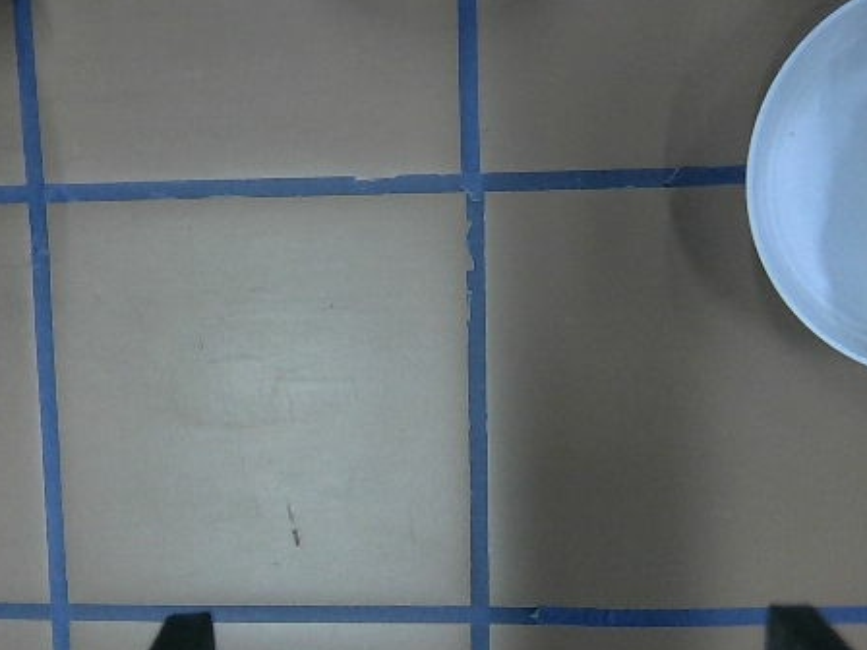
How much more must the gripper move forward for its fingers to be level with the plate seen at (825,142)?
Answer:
About 319 millimeters along the axis.
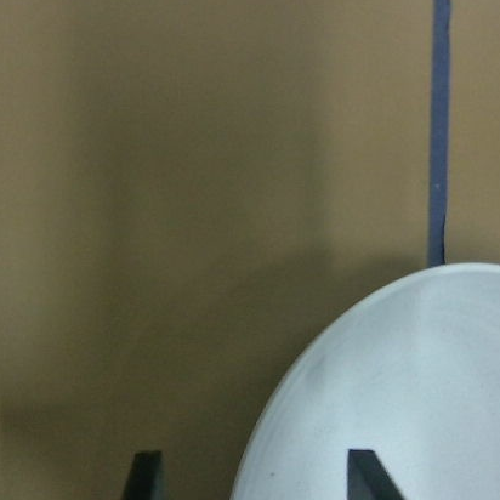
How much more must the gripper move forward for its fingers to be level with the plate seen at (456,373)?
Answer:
About 81 millimeters along the axis.
